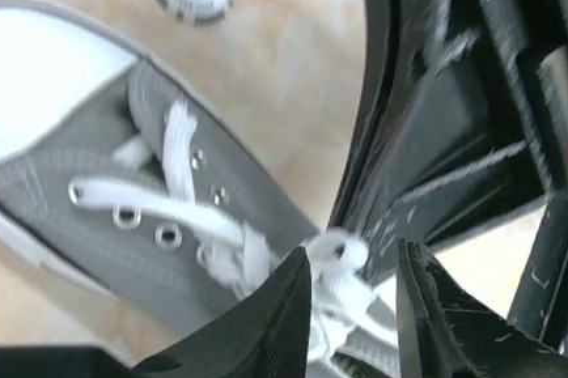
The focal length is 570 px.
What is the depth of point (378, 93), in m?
0.186
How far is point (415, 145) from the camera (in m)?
0.181
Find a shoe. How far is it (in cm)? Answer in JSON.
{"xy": [94, 164], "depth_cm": 19.2}
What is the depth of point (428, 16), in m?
0.160
